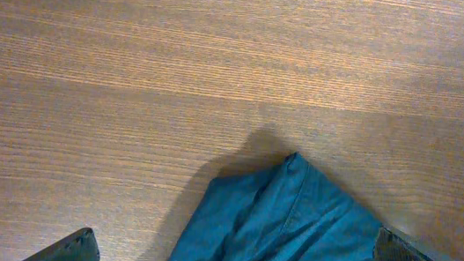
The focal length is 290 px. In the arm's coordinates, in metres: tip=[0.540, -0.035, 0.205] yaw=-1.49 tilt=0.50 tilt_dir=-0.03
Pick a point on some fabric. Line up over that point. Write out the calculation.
Fabric: pixel (276, 242)
Where the gripper would land: (225, 181)
Gap right in the picture ≈ 0.052 m
Gap up in the picture ≈ -0.061 m
Picture right, in the arm's axes = (cos(yaw), sin(yaw)) = (cos(-1.49), sin(-1.49)) = (0.081, -0.997)
Picture up, in the arm's axes = (-sin(yaw), cos(yaw)) = (0.997, 0.081)
Move = gap right * picture right + gap up * picture up = 0.052 * (0.081, -0.997) + (-0.061) * (0.997, 0.081) = (-0.057, -0.057) m
Goal = tip + move = (0.540, -0.035) + (-0.057, -0.057) = (0.483, -0.092) m
Length of the move = sqrt((-0.057)^2 + (-0.057)^2) = 0.081 m
Lined up already (within 0.02 m)? 0.081 >= 0.02, so no
